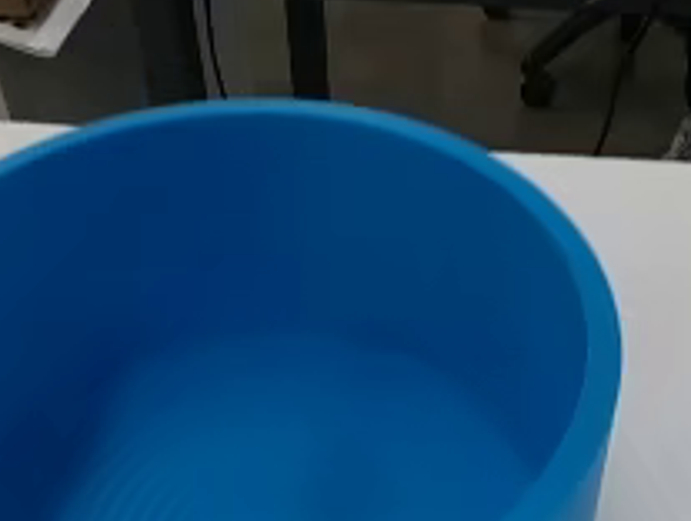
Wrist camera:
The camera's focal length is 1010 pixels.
Quick one: depth of the spot at pixel <645, 352>?
A. 13 in B. 9 in
A
The spot at pixel <91, 292> vs the spot at pixel <589, 328>: how much deeper into the scene is the first?
A. 3 in B. 5 in
A
Calculate the distance from the spot at pixel <195, 165> to the spot at pixel <645, 352>.
A. 1 in B. 6 in C. 2 in D. 3 in
B
Depth to the spot at pixel <195, 165>, please.
A. 40 in B. 21 in C. 11 in D. 76 in
C
distance camera the spot at pixel <272, 369>
A. 12 in B. 25 in
A
What is the distance between the camera and the spot at pixel <445, 292>?
A. 6 in B. 11 in C. 1 in D. 3 in
B
How far does the spot at pixel <91, 292> sit from the spot at pixel <445, 292>?
A. 4 in B. 8 in C. 2 in D. 15 in
A
How far is the spot at pixel <395, 425> from where the picture was taken?
A. 24 in B. 12 in
B
